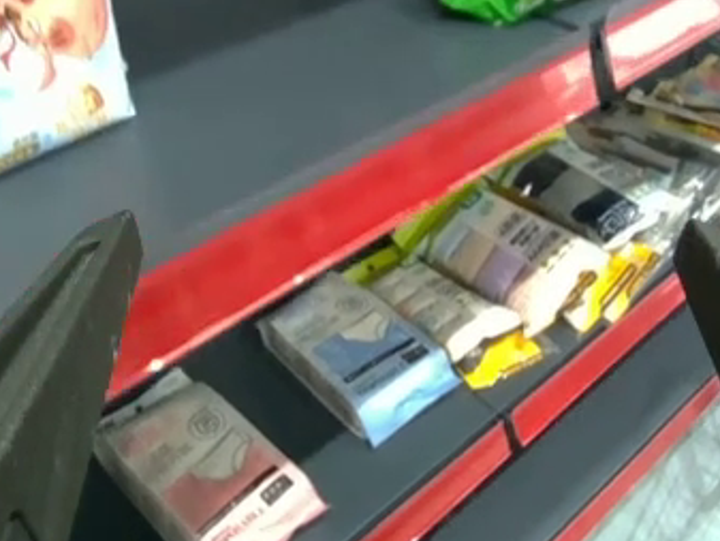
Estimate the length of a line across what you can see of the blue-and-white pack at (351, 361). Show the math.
True span: about 12.8 cm
Edge pixels: (317, 396), (398, 315)
Span in pixels = sqrt((398 - 317)^2 + (396 - 315)^2) = 115 px
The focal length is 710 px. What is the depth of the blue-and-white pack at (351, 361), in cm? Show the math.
Distance from the camera = focal length * true span / span in pixels = 710 * 12.8 / 115 = 79.0 cm
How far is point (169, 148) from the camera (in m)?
0.36
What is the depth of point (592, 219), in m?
0.82
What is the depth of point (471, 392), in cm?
76.7
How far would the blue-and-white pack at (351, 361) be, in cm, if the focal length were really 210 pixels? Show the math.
Distance from the camera = focal length * true span / span in pixels = 210 * 12.8 / 115 = 23.4 cm
